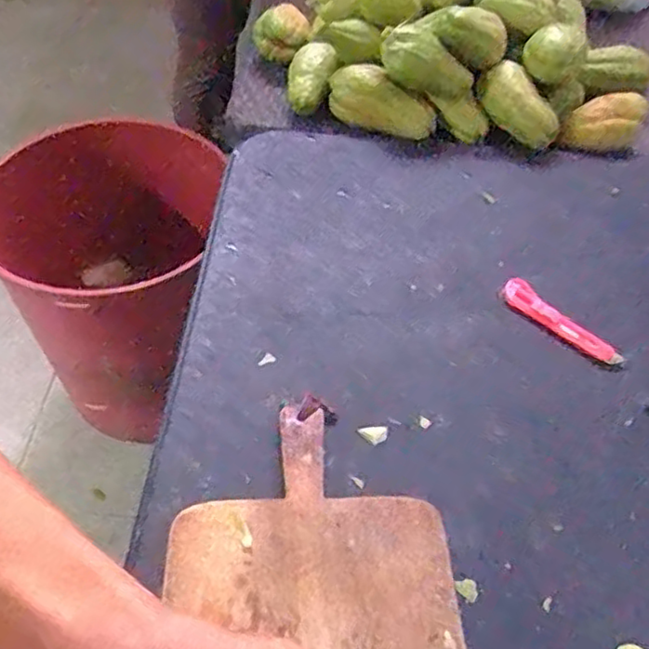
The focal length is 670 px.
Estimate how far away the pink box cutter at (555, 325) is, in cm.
74.5
